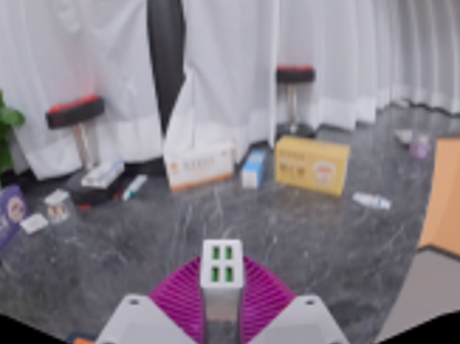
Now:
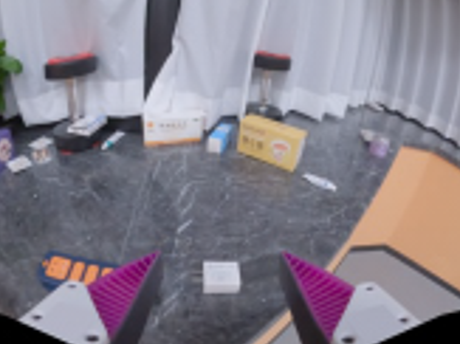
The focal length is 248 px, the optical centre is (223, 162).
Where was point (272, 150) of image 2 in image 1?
[315, 175]
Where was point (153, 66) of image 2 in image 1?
[167, 99]
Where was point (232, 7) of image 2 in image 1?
[242, 20]
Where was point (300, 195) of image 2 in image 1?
[355, 222]
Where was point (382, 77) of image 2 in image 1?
[401, 71]
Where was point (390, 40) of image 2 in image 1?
[401, 31]
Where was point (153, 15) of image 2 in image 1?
[157, 42]
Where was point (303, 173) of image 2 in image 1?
[352, 194]
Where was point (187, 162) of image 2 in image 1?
[222, 202]
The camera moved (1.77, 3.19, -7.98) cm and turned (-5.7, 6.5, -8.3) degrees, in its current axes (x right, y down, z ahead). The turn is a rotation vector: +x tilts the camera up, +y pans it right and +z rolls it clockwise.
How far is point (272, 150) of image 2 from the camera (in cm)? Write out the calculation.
Match in image 1: (315, 175)
Lens distortion: too large to triangulate
Depth by eye: about 64.6 cm
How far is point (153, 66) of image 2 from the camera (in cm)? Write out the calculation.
Match in image 1: (167, 99)
Lens distortion: too large to triangulate
Depth by eye: about 65.7 cm
